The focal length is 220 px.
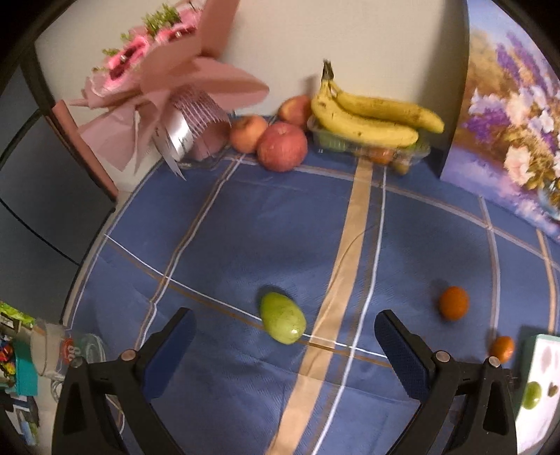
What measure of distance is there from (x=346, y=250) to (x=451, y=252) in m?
0.147

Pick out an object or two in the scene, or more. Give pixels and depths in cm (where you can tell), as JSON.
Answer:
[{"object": "glass", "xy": [53, 350]}, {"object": "pink bouquet", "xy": [165, 81], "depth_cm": 15.0}, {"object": "green oval fruit", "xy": [282, 323], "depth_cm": 17.9}]

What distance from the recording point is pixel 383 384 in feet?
0.535

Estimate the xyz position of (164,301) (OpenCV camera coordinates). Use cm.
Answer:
(-14.7, 6.9, 23.1)

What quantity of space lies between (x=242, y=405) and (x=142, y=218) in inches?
12.41

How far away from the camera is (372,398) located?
0.158 metres

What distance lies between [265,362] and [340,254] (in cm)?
13.9

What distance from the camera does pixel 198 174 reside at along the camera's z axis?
0.335 metres

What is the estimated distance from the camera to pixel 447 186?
26.8 cm

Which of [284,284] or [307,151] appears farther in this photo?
[307,151]

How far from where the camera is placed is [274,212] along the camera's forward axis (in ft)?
0.898

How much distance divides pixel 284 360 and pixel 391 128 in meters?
0.325

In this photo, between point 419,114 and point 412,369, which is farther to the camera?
point 419,114

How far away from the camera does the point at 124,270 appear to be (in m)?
0.261

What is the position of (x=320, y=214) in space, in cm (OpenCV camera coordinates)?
(4.6, -3.9, 26.3)

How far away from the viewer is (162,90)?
14.8 cm

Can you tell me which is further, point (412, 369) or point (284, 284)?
point (284, 284)

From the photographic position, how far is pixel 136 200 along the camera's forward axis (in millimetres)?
332
